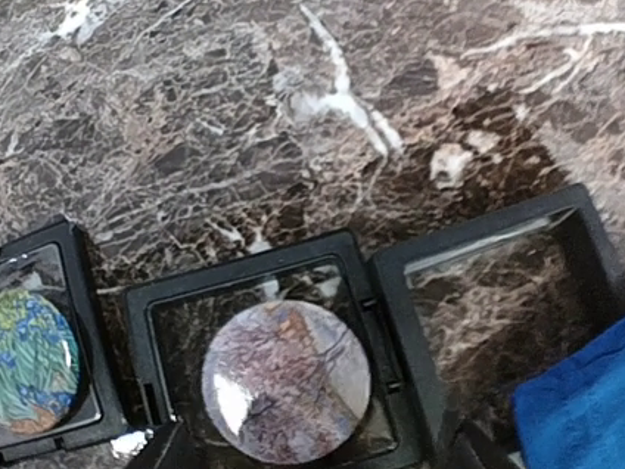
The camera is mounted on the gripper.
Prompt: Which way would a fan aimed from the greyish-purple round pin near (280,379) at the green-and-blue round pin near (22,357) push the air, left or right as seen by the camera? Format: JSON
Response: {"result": "left"}

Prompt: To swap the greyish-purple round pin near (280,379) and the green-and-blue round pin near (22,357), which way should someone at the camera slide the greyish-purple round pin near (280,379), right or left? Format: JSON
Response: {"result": "left"}

